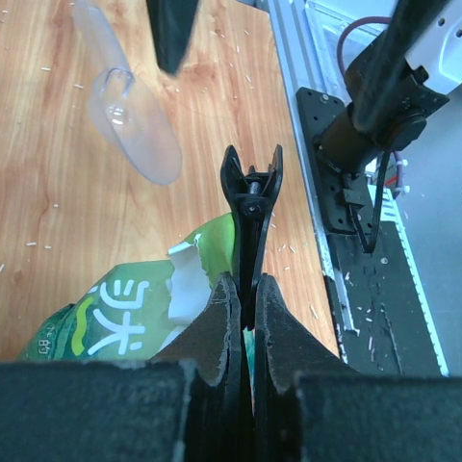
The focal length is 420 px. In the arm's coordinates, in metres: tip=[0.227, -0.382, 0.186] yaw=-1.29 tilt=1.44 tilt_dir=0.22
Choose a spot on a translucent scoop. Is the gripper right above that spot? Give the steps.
Translucent scoop: pixel (126, 115)
Spot straight below the gripper: (248, 283)
Offset right in the picture ≈ -0.052 m
Offset up in the picture ≈ 0.231 m
Picture right, in the arm's axes = (cos(yaw), sin(yaw)) = (cos(-1.29), sin(-1.29)) = (0.277, -0.961)
Picture up, in the arm's axes = (-sin(yaw), cos(yaw)) = (0.961, 0.277)
Move = offset right · picture right + offset up · picture up = -0.052 · (0.277, -0.961) + 0.231 · (0.961, 0.277) = (0.208, 0.114) m
Goal = tip + move = (0.227, -0.382) + (0.208, 0.114) = (0.435, -0.268) m
Length of the move = √(0.208² + 0.114²) = 0.237 m
Lined up (within 0.02 m)? 0.237 ≥ 0.02, so no
